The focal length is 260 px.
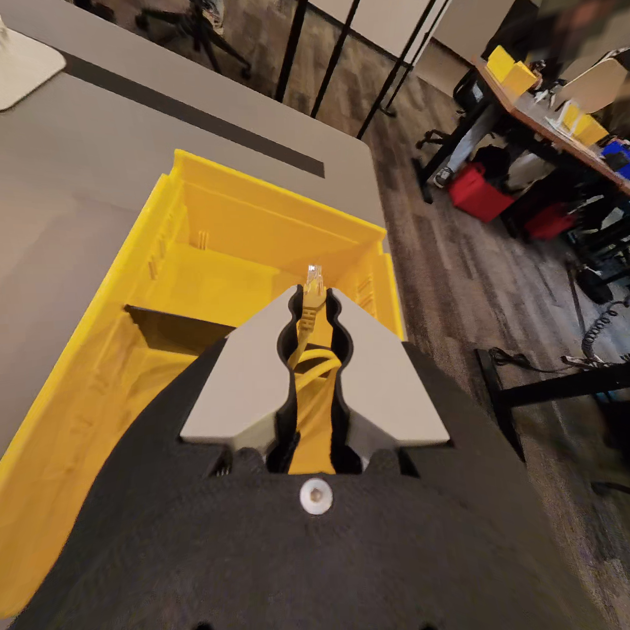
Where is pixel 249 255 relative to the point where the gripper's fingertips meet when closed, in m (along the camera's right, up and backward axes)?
(-0.079, 0.057, -0.165)

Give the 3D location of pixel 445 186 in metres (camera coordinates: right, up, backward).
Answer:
(1.182, 1.164, -2.401)

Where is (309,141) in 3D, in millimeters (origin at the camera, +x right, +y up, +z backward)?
(-10, 337, -512)

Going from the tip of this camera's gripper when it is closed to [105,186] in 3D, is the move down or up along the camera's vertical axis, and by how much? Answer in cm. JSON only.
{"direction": "up", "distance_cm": 13.0}

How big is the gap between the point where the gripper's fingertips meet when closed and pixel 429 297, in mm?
1564

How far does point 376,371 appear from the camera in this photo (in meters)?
0.08

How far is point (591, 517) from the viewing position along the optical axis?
1273 mm

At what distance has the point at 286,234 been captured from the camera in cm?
29.2

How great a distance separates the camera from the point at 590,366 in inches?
70.98

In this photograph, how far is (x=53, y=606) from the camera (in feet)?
0.13

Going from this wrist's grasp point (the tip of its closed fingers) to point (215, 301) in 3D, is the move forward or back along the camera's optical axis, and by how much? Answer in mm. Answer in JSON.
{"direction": "forward", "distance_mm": 131}

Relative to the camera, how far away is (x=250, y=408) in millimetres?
70

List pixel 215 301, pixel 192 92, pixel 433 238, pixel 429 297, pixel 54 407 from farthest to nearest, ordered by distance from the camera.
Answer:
pixel 433 238
pixel 429 297
pixel 192 92
pixel 215 301
pixel 54 407

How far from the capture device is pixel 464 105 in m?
2.26

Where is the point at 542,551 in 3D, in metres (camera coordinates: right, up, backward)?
(0.040, -0.041, -0.046)

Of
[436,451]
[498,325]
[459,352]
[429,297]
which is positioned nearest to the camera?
[436,451]

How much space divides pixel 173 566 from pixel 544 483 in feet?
5.98

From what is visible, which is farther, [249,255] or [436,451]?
[249,255]

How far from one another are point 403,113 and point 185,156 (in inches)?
138.73

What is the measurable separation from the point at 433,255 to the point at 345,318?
191.2cm

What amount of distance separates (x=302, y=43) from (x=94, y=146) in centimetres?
342.8

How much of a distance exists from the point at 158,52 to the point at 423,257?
1.62 meters

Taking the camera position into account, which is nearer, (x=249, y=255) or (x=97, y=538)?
(x=97, y=538)

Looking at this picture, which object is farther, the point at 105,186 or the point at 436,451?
the point at 105,186

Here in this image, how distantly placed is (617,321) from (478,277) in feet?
6.34

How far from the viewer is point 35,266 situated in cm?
23.3

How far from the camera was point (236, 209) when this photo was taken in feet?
0.87
